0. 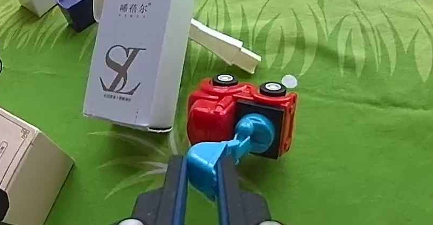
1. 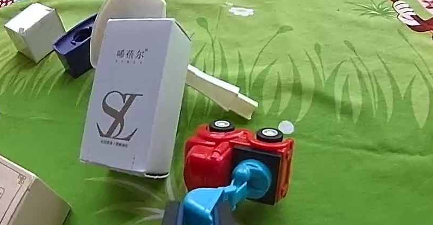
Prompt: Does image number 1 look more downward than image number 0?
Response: No.

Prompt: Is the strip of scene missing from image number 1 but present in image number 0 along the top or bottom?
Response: Bottom.

